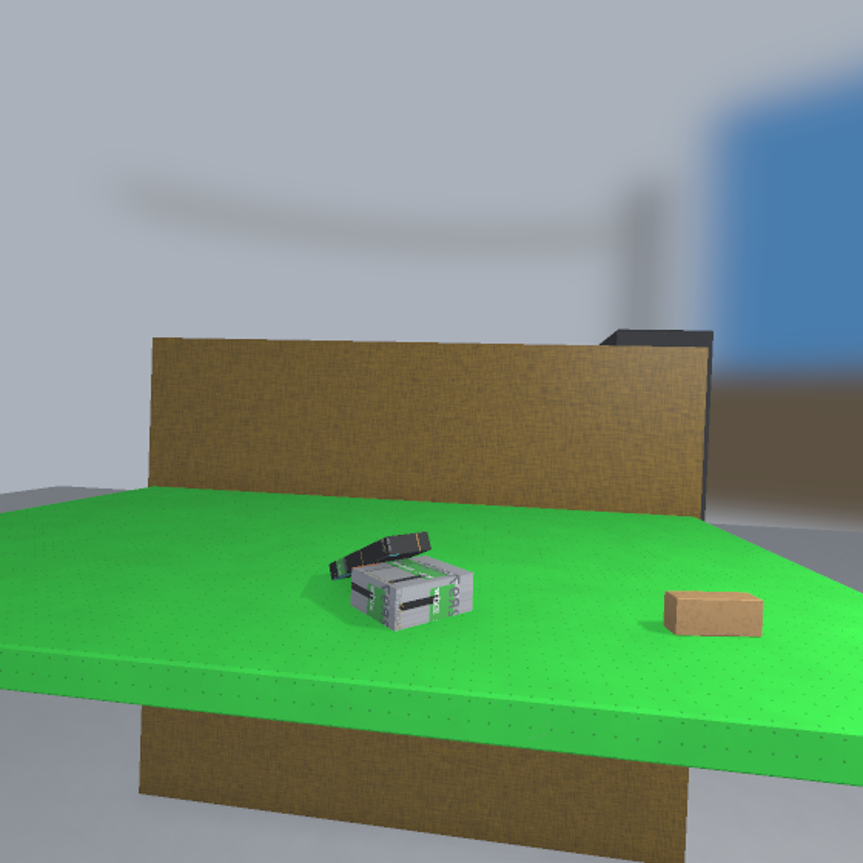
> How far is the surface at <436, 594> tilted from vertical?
around 0°
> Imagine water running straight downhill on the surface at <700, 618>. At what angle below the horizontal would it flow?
around 90°
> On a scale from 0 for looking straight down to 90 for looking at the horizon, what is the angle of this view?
around 89°
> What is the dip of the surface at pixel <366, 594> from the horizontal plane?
around 90°
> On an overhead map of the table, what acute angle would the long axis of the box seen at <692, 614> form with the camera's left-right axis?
around 3°
